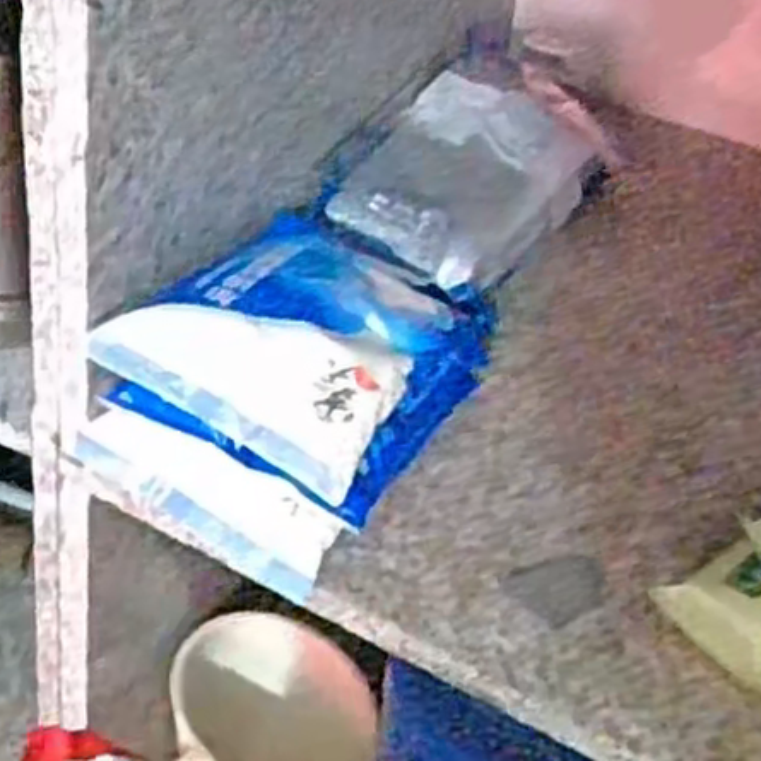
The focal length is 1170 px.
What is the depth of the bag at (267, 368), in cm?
53.4
